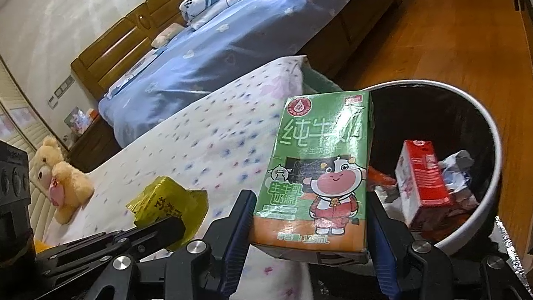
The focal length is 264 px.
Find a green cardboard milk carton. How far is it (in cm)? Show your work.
Location: (322, 172)
Edge pixels: (268, 171), (367, 175)
Size in the image = √((367 − 268)² + (175 − 171)²) = 99 px
Physical size ≈ 4.3 cm
Distance from the camera = focal length × physical size ÷ size in the image = 264 × 4.3 ÷ 99 = 11.5 cm
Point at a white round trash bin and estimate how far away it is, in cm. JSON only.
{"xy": [486, 199], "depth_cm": 13.3}
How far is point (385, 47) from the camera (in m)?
1.20
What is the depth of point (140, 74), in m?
1.68
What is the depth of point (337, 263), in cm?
10.2
